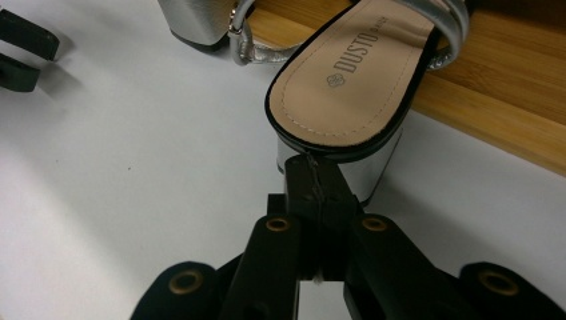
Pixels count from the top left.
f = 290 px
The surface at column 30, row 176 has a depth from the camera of 22 cm.
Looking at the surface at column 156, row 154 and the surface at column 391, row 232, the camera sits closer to the surface at column 391, row 232.
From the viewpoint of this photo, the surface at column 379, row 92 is 10 cm away.
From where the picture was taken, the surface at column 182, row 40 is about 22 cm away.
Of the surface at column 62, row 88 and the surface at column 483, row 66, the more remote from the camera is the surface at column 62, row 88.
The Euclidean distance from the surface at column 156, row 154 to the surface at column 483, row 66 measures 21 cm.
